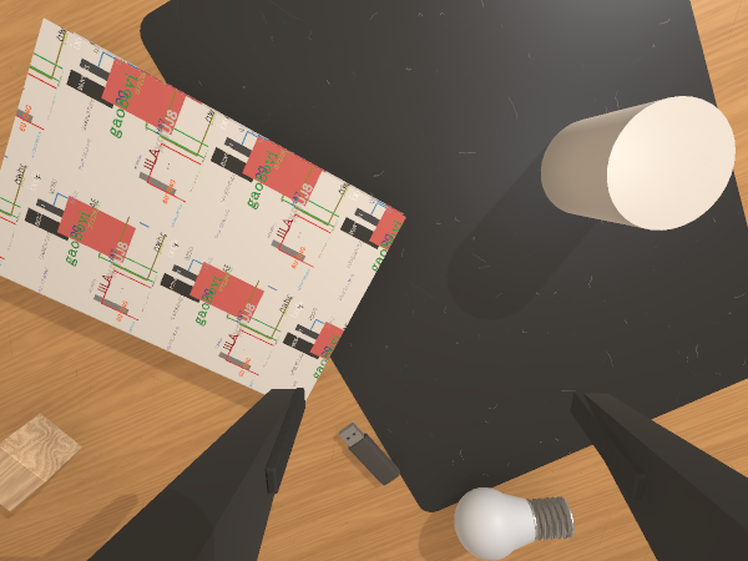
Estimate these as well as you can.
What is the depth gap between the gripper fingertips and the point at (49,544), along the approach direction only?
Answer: about 13.1 cm
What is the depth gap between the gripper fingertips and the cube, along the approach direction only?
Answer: about 10.5 cm
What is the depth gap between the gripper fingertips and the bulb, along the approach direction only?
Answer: about 11.1 cm
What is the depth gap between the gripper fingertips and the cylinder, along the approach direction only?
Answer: about 8.7 cm
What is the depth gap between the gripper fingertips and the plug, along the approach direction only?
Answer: about 13.7 cm
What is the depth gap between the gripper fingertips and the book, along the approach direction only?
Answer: about 12.6 cm
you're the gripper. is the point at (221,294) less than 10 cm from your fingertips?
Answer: no
